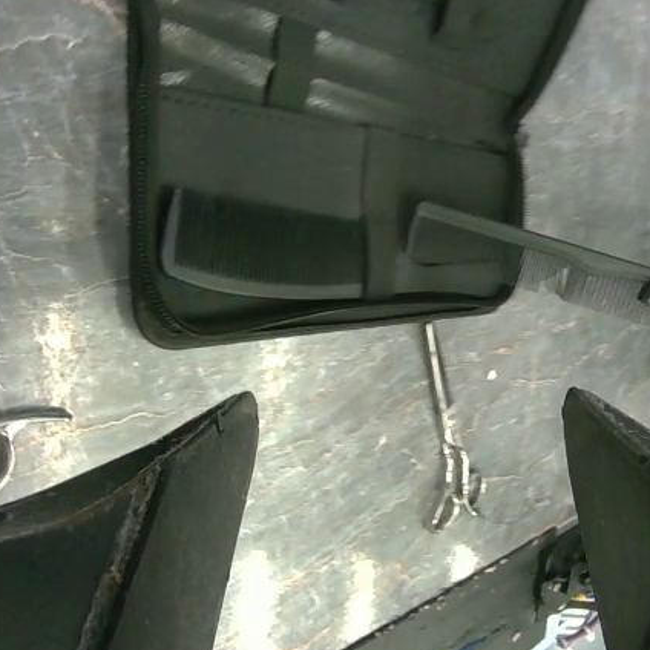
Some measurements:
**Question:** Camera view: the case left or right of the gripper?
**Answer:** left

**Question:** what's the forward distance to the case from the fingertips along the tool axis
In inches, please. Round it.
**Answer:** approximately 6 in

